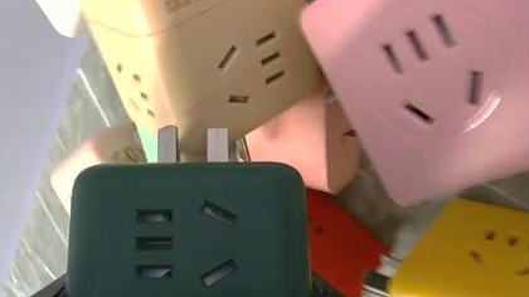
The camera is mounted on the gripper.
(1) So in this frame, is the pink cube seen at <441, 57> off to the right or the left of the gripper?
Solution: Right
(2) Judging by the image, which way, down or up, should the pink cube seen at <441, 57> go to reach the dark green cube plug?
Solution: Down
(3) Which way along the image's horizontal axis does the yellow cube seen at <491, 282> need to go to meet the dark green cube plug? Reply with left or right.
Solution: Left
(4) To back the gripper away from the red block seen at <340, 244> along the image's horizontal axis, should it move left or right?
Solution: Left
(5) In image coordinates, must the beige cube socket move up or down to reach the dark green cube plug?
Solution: Down
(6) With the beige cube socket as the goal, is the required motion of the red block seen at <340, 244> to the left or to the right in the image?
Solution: Left
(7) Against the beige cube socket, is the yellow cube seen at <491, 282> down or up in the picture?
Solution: Down
